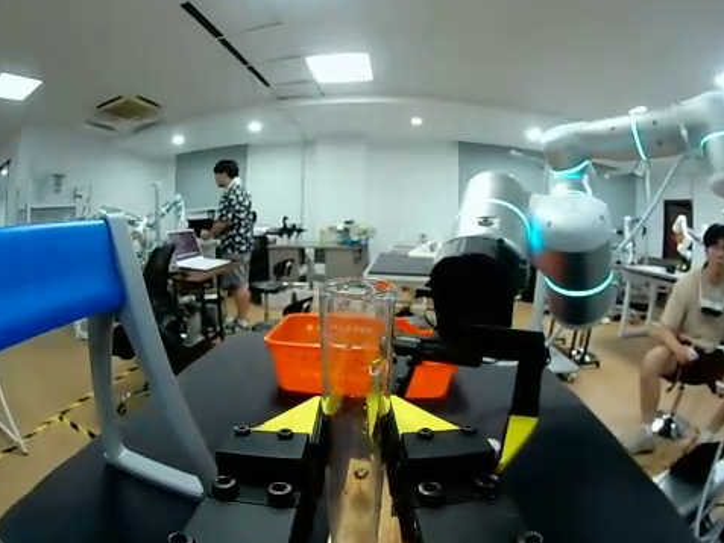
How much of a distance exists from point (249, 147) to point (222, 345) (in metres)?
5.469

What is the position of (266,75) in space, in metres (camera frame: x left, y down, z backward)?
(0.985, -2.075, -2.827)

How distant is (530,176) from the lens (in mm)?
5000

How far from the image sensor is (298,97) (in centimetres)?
351.8

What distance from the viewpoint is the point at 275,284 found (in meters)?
2.620

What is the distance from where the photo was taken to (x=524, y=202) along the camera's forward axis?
0.367 metres

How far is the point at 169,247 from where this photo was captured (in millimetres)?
1431

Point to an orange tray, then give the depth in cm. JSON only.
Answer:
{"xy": [299, 354], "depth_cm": 45.1}

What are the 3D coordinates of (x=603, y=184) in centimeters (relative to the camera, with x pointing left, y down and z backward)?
(-437.0, -160.7, -448.4)

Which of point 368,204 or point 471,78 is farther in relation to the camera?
point 368,204

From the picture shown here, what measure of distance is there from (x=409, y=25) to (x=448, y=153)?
3.243m

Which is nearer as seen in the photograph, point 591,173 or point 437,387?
point 437,387

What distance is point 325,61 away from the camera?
257.5cm

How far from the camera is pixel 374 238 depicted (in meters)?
5.183

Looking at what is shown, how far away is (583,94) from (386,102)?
7.789 ft

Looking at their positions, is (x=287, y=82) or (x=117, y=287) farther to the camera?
(x=287, y=82)

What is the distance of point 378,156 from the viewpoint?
16.628 feet

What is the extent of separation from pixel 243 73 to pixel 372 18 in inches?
59.95
